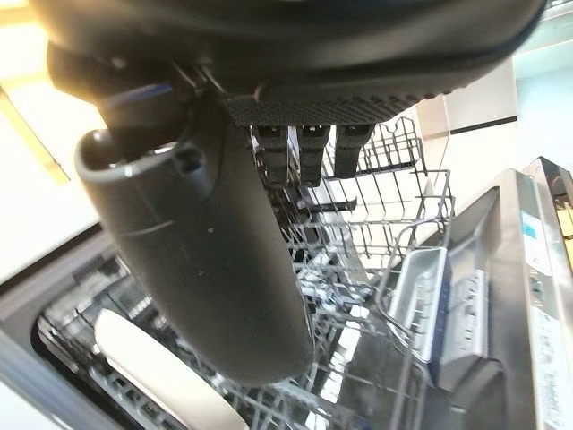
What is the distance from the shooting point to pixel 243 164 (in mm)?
61

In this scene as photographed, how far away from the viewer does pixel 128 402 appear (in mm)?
262

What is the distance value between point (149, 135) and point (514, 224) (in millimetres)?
417

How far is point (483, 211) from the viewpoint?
45.3 cm

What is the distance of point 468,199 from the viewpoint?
0.486 metres

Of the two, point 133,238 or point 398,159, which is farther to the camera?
point 398,159

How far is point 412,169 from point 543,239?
234 millimetres

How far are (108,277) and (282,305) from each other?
302 mm

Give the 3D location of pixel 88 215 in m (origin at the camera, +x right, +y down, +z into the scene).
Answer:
(-0.199, -0.007, 0.277)

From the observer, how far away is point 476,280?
0.327m

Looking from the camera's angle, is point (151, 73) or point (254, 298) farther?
point (254, 298)

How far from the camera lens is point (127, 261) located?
0.062 meters

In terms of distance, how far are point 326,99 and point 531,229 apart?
37.4cm

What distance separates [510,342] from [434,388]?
0.084 metres

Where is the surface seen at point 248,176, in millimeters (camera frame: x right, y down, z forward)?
(-8, -11, 63)

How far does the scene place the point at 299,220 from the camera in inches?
23.63

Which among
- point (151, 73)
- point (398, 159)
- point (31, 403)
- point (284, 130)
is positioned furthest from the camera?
point (398, 159)

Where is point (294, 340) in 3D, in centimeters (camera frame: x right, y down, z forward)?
(0.3, 3.8, 8.8)

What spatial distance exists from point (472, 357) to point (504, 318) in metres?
0.049

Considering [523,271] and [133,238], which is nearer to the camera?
[133,238]

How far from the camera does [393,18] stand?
0.045 m

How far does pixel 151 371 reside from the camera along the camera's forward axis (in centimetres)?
22.4

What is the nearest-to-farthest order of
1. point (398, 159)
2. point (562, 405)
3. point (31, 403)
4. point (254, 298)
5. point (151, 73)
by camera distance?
1. point (151, 73)
2. point (254, 298)
3. point (562, 405)
4. point (31, 403)
5. point (398, 159)
